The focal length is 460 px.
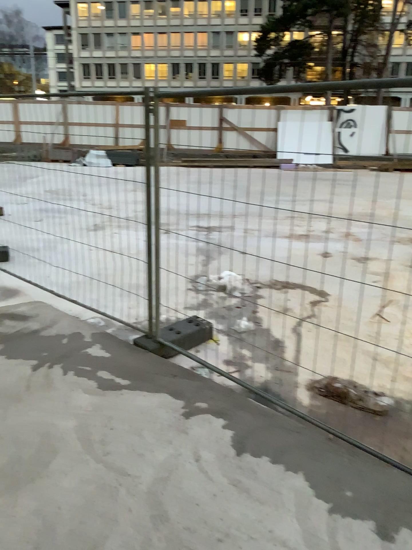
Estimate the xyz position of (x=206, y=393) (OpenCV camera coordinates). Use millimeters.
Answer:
(6, 776, 2848)

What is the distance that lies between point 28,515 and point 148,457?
586 mm

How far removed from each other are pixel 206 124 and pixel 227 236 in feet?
2.30

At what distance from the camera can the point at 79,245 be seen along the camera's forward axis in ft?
13.3

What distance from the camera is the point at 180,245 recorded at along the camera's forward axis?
3.18m

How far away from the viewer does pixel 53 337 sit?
371 centimetres

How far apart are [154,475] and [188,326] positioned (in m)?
1.39

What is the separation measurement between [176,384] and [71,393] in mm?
663

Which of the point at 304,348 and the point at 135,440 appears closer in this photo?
the point at 135,440

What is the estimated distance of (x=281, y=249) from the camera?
253cm

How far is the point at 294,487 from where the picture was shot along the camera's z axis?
2057 millimetres

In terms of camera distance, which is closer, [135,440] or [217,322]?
[135,440]

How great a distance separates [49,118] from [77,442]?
9.01 ft

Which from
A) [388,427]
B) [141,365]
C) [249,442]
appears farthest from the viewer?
[141,365]

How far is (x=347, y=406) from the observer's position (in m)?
2.94

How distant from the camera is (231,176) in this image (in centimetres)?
269

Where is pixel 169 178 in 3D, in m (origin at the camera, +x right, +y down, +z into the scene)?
(-0.25, -0.62, 3.13)

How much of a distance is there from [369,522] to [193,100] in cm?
245

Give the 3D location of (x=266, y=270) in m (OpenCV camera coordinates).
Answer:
(0.35, 0.01, 2.64)

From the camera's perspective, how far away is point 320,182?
2258 mm

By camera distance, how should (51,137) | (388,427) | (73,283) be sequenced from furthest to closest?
(73,283) > (51,137) > (388,427)

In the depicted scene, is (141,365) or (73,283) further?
(73,283)

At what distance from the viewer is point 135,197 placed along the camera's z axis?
3.43m
